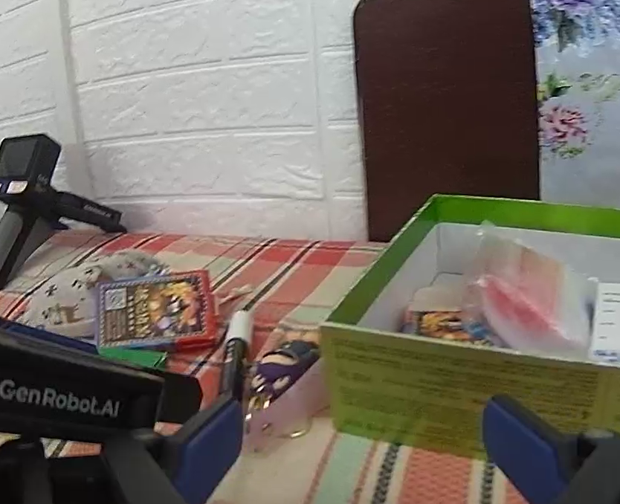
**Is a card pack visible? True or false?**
true

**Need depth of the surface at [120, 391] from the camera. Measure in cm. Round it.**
12 cm from the camera.

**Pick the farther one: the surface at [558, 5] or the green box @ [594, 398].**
Probably the surface at [558, 5].

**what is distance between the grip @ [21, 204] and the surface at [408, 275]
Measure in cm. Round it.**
~42 cm

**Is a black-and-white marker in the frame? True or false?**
true

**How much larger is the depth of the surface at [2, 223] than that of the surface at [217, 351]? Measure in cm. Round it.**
Roughly 16 cm farther from the camera.

